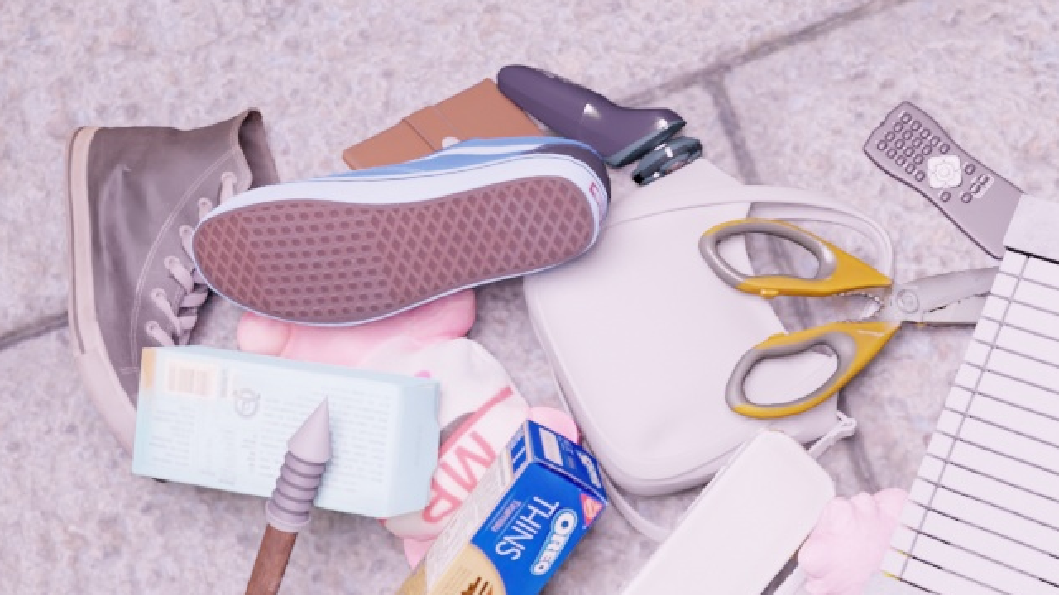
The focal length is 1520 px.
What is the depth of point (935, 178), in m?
0.948
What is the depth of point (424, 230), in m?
0.844
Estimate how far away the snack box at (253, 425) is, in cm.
86.5
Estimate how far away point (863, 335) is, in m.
0.893
